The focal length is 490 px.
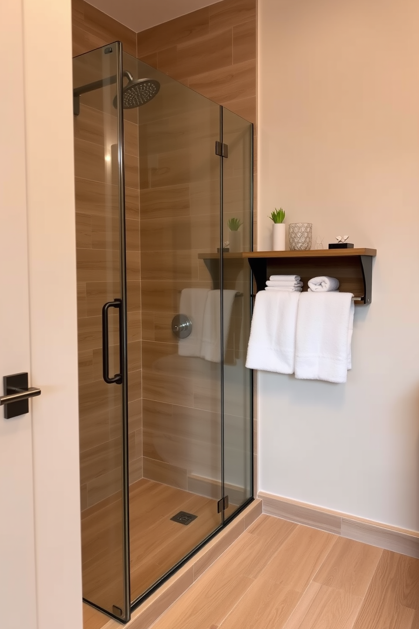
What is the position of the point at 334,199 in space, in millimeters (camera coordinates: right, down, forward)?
(544, -503, 2131)

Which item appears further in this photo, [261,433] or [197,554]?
[261,433]

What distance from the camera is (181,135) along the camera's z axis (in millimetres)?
1896

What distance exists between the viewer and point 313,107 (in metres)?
2.15

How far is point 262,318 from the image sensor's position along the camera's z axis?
220 cm

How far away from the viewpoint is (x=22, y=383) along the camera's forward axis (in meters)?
1.14

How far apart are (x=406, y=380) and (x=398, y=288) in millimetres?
382

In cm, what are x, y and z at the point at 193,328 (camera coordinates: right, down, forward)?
(-7, 6, 202)

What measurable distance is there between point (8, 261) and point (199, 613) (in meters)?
1.40

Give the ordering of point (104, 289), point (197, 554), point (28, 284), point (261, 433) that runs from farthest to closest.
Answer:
point (261, 433) > point (197, 554) > point (104, 289) > point (28, 284)

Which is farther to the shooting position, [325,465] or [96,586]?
[325,465]

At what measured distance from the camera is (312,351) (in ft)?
6.82

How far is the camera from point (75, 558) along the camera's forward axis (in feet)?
4.31

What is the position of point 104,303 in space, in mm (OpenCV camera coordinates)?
(-320, -33, 1499)

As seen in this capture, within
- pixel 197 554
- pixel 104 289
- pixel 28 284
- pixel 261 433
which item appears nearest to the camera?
pixel 28 284

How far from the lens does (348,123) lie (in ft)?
6.80

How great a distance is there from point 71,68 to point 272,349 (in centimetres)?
138

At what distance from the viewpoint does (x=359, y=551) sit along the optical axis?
2091 millimetres

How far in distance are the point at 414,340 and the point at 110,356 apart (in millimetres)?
1235

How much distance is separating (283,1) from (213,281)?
1.30m

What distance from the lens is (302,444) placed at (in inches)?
90.6

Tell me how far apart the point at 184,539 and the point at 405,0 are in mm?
2313
